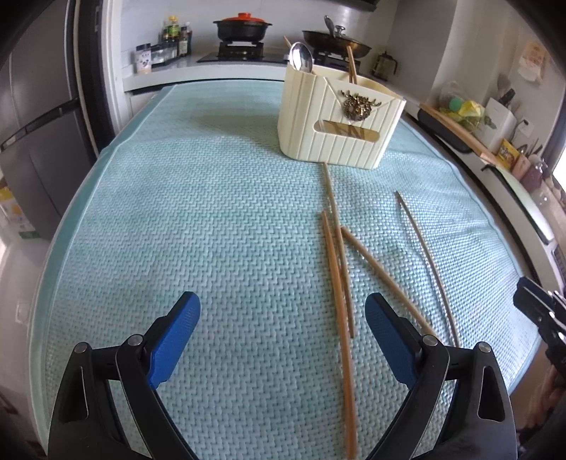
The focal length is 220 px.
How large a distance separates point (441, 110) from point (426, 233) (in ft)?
3.005

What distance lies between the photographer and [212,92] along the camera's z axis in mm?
463

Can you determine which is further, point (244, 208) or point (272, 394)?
point (244, 208)

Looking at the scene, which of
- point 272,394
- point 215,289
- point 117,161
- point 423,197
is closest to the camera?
point 272,394

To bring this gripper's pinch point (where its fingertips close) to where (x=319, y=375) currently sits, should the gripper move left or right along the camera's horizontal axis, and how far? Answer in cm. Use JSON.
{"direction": "right", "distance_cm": 2.8}

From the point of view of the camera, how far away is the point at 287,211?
0.230 metres

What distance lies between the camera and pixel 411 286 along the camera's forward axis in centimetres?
18.5

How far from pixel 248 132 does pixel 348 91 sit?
0.180 m

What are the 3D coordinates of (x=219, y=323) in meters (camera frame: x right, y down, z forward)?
(-0.046, 0.066, 0.149)

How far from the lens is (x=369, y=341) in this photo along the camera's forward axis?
15.1 centimetres

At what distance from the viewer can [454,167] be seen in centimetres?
40.7

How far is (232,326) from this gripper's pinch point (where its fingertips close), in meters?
0.052

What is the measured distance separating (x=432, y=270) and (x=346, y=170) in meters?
0.180

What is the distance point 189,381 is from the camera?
11.6 cm

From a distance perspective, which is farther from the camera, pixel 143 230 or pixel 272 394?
pixel 143 230

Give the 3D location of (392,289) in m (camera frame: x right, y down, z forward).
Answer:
(0.105, 0.052, 0.182)

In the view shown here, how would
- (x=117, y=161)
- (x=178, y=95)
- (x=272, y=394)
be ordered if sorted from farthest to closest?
1. (x=178, y=95)
2. (x=117, y=161)
3. (x=272, y=394)

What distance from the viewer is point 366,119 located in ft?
0.788

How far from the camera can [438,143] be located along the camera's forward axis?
21.01 inches

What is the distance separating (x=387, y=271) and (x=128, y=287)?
24.0 centimetres

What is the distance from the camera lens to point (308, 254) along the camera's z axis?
19.9 centimetres

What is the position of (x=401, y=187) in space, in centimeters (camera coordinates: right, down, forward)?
(18.3, -7.1, 29.3)

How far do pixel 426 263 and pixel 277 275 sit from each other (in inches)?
6.80

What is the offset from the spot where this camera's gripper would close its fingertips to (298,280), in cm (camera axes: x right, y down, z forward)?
(1.5, 0.4, 5.0)

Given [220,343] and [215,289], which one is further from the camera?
[215,289]

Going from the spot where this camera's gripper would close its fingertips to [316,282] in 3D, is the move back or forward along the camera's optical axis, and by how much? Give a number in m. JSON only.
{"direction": "forward", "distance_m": 0.051}

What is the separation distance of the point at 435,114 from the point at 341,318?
0.748 metres
